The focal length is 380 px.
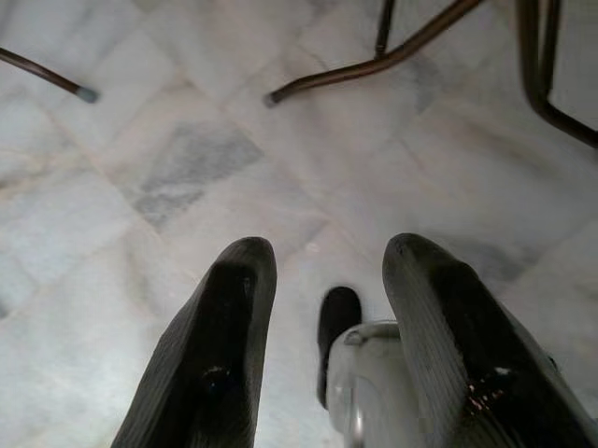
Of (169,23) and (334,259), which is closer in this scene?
(334,259)

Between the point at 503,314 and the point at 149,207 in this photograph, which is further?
the point at 149,207

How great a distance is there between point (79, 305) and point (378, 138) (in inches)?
23.73

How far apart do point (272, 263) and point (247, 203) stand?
1.903ft

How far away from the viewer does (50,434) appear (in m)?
0.627

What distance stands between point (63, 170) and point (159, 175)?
0.195m

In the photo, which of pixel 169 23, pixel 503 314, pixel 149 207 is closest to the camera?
pixel 503 314

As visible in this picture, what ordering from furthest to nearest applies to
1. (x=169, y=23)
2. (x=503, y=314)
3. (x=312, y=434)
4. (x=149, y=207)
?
(x=169, y=23) > (x=149, y=207) > (x=312, y=434) > (x=503, y=314)

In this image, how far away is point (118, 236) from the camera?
0.677 m

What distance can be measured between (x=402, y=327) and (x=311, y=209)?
0.571m

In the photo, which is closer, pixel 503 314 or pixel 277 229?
pixel 503 314

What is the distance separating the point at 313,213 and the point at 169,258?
262 millimetres

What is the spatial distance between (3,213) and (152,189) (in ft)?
0.965

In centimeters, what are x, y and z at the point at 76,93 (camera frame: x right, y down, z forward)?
(-45.1, -25.5, 75.0)

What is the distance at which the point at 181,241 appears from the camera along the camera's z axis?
0.666 metres

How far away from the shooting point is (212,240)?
26.05 inches

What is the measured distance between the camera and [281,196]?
2.186 feet

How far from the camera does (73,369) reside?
642 mm

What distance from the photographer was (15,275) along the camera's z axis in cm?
68.1

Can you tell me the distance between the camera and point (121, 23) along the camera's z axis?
819 mm

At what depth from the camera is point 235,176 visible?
678 mm

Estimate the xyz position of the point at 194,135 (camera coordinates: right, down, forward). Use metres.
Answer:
(-0.201, -0.160, 0.703)

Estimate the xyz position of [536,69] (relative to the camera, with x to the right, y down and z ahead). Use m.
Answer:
(0.265, -0.173, 0.430)
